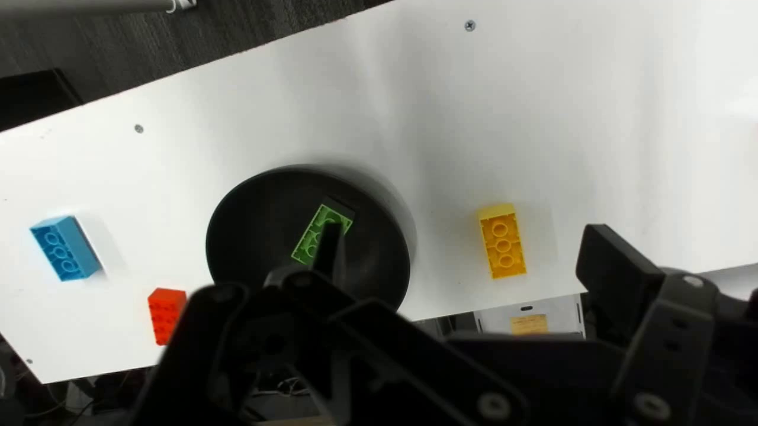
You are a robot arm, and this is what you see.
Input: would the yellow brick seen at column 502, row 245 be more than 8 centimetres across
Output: No
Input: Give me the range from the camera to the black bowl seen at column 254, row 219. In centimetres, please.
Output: 39.5 centimetres
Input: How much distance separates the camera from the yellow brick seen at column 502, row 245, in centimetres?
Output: 39.4 centimetres
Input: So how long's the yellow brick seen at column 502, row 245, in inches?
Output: 2.7 inches
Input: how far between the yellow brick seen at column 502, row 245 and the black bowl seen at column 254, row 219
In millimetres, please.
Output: 226 millimetres
